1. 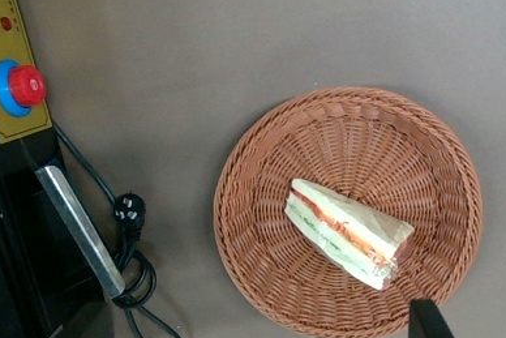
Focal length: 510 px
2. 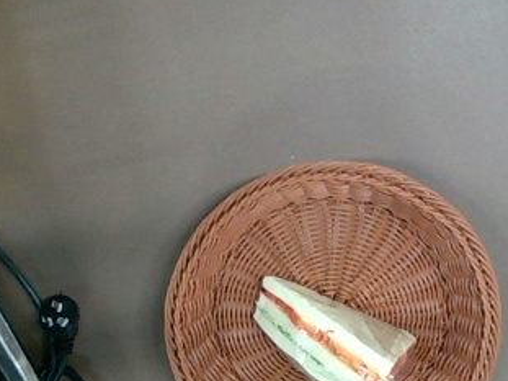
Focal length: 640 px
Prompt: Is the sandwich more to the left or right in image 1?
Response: Right.

